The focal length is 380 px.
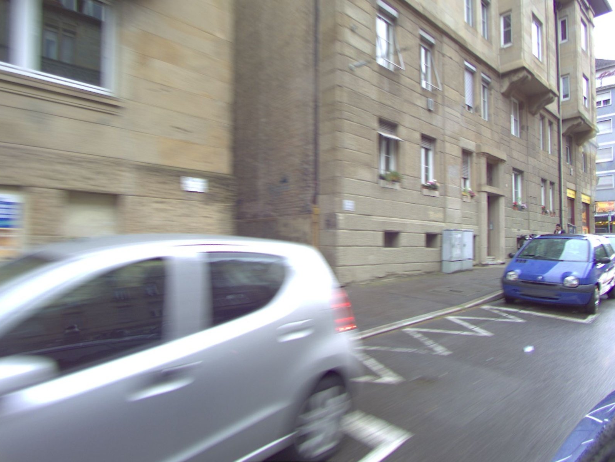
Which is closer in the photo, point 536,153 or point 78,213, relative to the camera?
point 78,213

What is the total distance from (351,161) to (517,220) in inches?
440

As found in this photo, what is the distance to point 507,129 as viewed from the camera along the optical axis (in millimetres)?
16461

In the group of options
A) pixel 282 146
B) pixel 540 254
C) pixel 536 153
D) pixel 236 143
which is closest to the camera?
pixel 540 254

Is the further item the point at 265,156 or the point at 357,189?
the point at 265,156

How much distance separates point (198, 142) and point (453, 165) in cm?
938

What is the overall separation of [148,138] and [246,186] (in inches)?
236

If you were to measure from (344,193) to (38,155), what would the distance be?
621 cm

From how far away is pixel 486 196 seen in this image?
14.4 m

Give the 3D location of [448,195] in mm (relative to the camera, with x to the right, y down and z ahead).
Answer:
(4628, -1138, 12735)

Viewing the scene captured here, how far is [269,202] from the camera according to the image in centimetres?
1116

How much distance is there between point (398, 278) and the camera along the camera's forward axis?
10.5 metres

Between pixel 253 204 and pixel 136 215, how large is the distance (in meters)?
5.95

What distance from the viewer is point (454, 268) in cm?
1221

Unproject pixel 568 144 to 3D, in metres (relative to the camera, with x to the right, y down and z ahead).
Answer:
(15.02, -4.77, 22.60)

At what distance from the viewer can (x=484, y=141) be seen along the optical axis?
14.5 metres

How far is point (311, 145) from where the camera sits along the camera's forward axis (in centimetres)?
989

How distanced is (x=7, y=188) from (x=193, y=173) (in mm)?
2635

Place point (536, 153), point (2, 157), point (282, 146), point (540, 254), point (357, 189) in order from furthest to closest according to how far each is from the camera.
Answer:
point (536, 153)
point (282, 146)
point (357, 189)
point (540, 254)
point (2, 157)

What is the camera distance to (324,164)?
9522mm

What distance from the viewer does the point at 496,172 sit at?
1571 centimetres

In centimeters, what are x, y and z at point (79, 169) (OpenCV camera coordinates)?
(-326, -84, 530)

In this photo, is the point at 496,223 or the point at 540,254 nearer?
the point at 540,254
